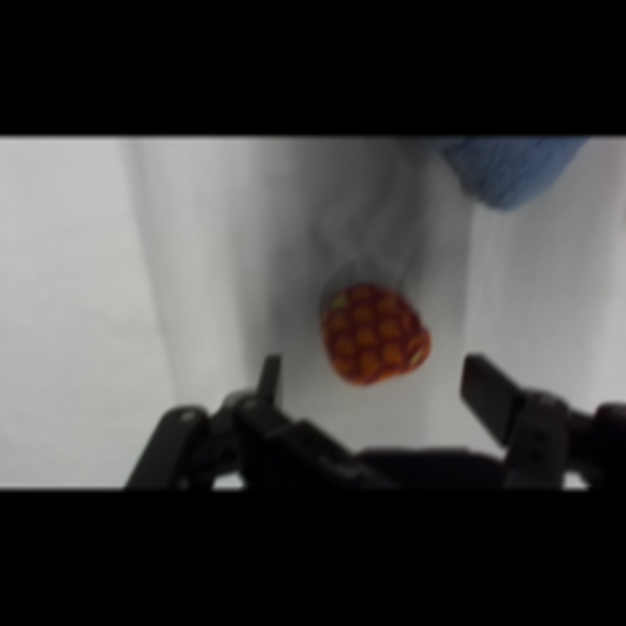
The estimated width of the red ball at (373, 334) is 5.7 cm.
